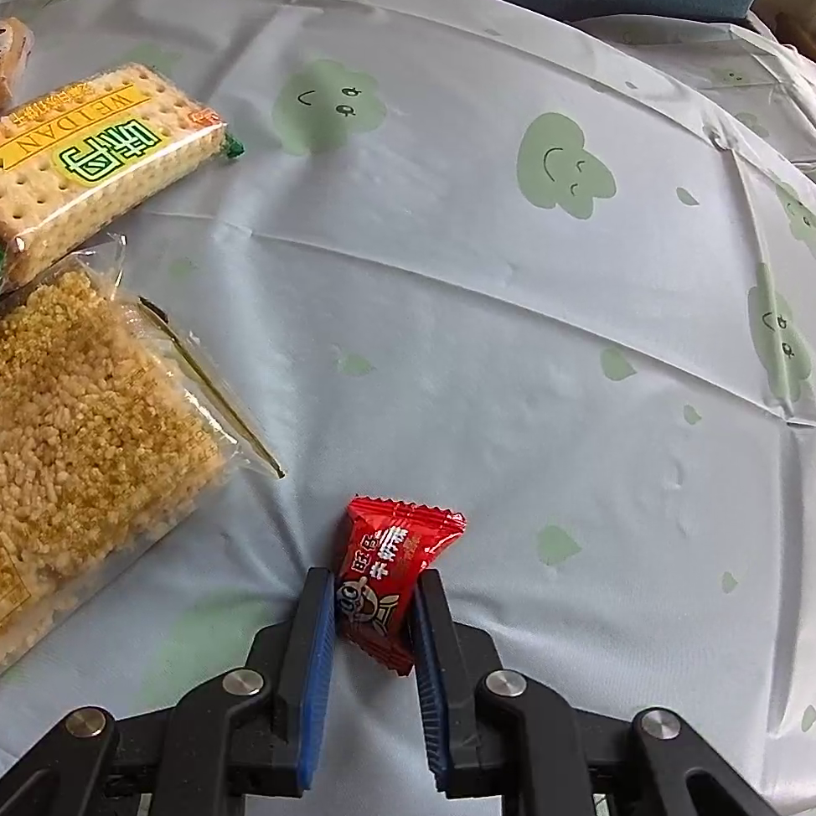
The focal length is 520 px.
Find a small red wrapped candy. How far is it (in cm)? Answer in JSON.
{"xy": [395, 558], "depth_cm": 11.4}
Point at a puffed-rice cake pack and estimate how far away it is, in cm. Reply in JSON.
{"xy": [48, 466], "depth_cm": 10.0}
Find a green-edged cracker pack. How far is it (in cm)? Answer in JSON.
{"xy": [73, 173], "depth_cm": 10.6}
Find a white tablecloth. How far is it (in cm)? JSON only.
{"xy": [550, 323], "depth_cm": 15.4}
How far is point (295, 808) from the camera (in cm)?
10.3
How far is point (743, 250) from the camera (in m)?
0.184
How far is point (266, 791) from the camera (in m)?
0.063
